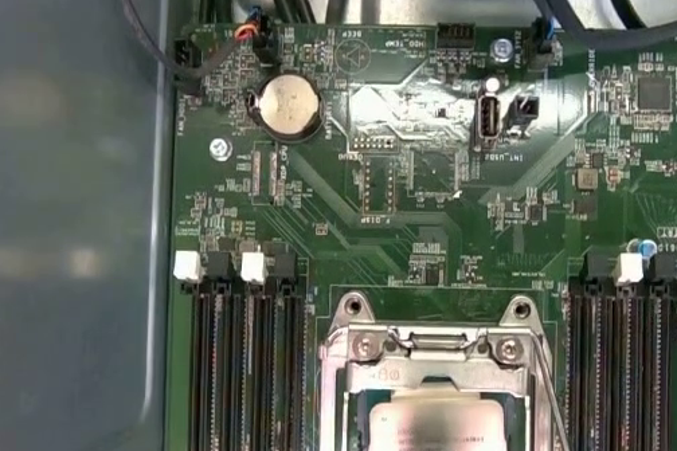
* **required jaw opening for the chip located at [652, 89]:** 1.1 cm
* **the chip located at [652, 89] depth from viewpoint:** 17.9 cm
